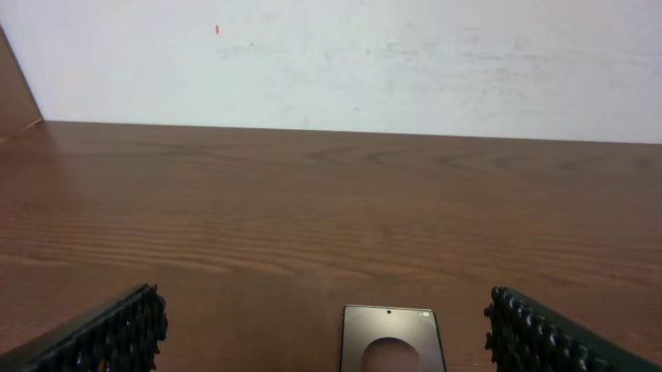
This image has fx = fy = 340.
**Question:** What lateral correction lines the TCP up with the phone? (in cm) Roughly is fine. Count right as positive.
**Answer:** +4

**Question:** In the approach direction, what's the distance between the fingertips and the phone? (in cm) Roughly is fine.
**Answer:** 11

